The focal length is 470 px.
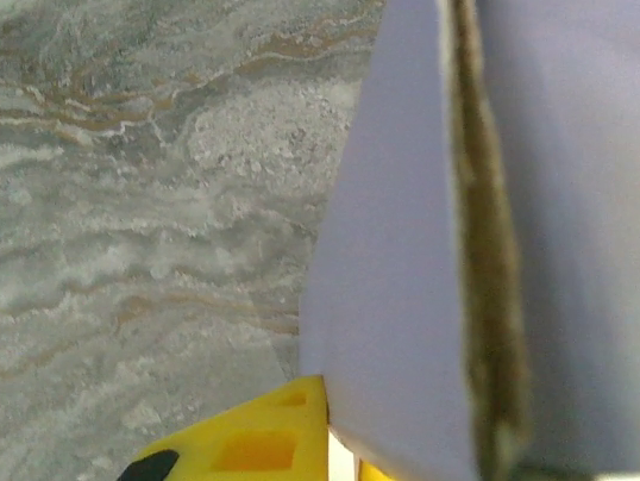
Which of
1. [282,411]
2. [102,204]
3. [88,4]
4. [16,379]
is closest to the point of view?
[282,411]

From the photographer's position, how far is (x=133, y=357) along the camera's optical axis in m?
0.151

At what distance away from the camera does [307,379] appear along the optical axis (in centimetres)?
8.9

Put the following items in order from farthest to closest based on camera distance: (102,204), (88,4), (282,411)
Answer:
(88,4) → (102,204) → (282,411)

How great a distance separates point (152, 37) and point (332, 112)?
80mm

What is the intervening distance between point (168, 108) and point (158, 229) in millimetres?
49

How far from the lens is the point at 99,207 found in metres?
0.165

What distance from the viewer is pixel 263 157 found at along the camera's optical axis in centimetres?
17.8

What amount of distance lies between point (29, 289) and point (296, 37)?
140 mm

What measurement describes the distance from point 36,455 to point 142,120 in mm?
116

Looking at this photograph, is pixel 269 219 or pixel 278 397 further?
pixel 269 219

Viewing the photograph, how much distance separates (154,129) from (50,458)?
114 mm

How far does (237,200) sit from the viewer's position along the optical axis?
0.562ft

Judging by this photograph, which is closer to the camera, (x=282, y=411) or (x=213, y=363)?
(x=282, y=411)

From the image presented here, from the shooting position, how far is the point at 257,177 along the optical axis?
17.5 centimetres

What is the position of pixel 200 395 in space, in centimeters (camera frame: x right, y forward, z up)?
(-3.8, 15.0, -4.9)

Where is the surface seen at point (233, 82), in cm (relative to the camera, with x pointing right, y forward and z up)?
(-3.5, 18.7, 6.3)

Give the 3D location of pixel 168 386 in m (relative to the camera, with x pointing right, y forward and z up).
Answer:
(-0.048, 0.149, -0.046)

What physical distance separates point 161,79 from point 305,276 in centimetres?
9.7

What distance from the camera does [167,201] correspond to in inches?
6.63

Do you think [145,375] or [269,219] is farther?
[269,219]

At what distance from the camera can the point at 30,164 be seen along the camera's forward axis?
168 millimetres

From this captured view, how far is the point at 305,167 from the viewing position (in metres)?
0.179
